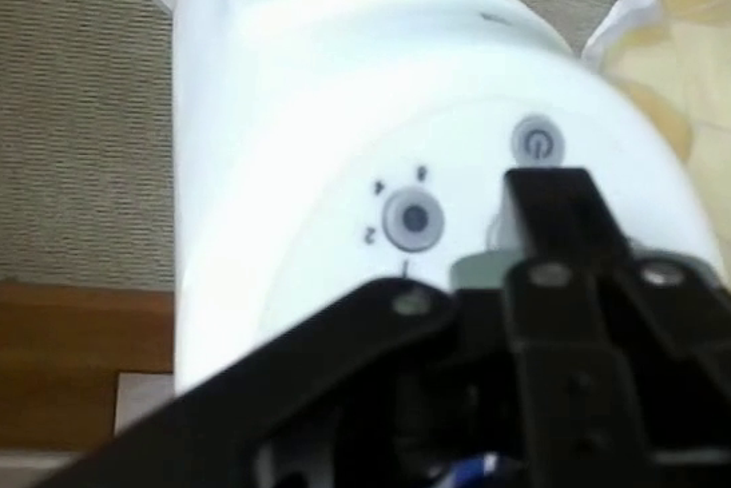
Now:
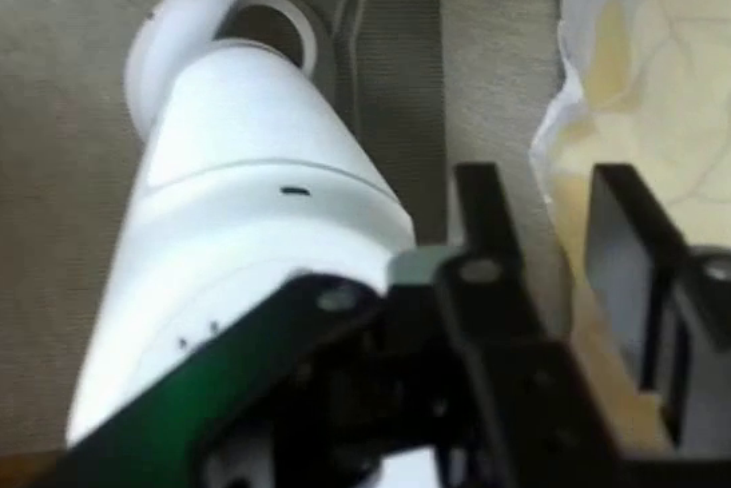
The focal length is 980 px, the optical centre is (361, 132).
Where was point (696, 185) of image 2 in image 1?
out of view
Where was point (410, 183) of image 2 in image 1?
hidden
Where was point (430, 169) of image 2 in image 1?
hidden
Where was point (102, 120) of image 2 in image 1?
out of view
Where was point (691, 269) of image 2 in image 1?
on the gripper
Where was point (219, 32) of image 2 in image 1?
out of view
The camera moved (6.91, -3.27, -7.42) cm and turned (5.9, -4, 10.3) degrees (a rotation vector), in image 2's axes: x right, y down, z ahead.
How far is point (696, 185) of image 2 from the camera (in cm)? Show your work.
Match in image 1: out of view, so can't triangulate
Depth by eye ~ 61.7 cm
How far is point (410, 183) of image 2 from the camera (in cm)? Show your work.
Match in image 1: hidden, so can't triangulate
Depth by eye ~ 121.9 cm
